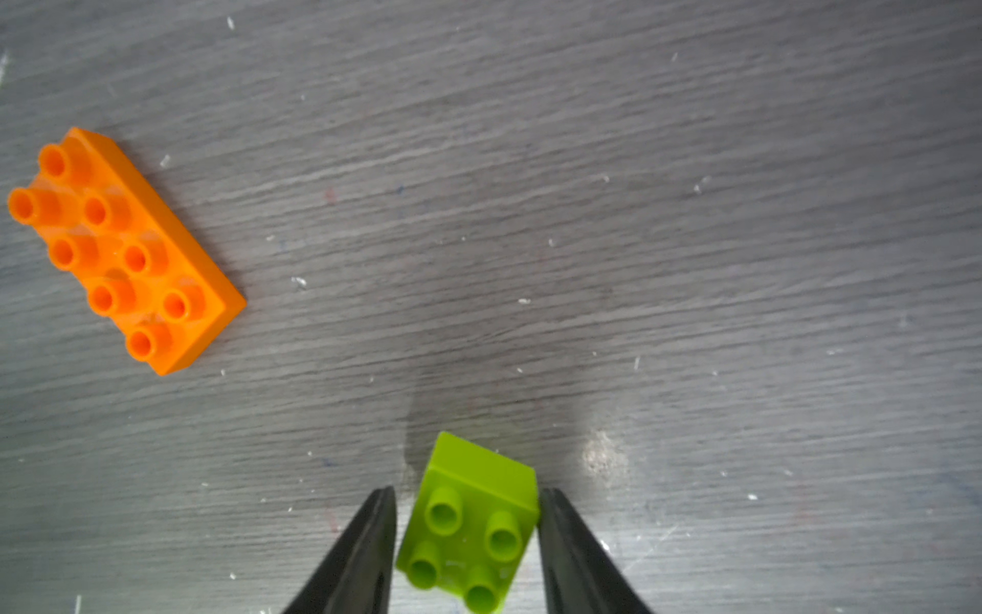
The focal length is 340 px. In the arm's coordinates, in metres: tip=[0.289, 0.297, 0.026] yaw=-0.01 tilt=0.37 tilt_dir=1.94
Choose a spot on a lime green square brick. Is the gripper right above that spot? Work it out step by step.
Lime green square brick: pixel (473, 531)
Spot straight below the gripper: (479, 504)
Offset right in the image ≈ 0.000 m
Offset up in the image ≈ 0.000 m
Image right, in the arm's axes = (cos(yaw), sin(yaw)) = (cos(-0.01), sin(-0.01)) = (1.000, -0.010)
Image up, in the arm's axes = (-sin(yaw), cos(yaw)) = (0.010, 1.000)
Move = offset right × image right + offset up × image up = 0.000 × (1.000, -0.010) + 0.000 × (0.010, 1.000) = (0.000, 0.000) m
Goal = tip + move = (0.289, 0.297) + (0.000, 0.000) = (0.289, 0.297) m
Distance to move = √(0.000² + 0.000²) = 0.000 m
Lined up (within 0.02 m)? 0.000 < 0.02, so yes
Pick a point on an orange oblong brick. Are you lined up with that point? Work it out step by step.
Orange oblong brick: pixel (127, 249)
Spot straight below the gripper: (479, 504)
Offset right in the image ≈ -0.098 m
Offset up in the image ≈ 0.064 m
Image right, in the arm's axes = (cos(yaw), sin(yaw)) = (cos(-0.01), sin(-0.01)) = (1.000, -0.010)
Image up, in the arm's axes = (-sin(yaw), cos(yaw)) = (0.010, 1.000)
Move = offset right × image right + offset up × image up = -0.098 × (1.000, -0.010) + 0.064 × (0.010, 1.000) = (-0.097, 0.065) m
Goal = tip + move = (0.289, 0.297) + (-0.097, 0.065) = (0.192, 0.362) m
Distance to move = √((-0.097)² + 0.065²) = 0.117 m
Lined up (within 0.02 m)? 0.117 ≥ 0.02, so no
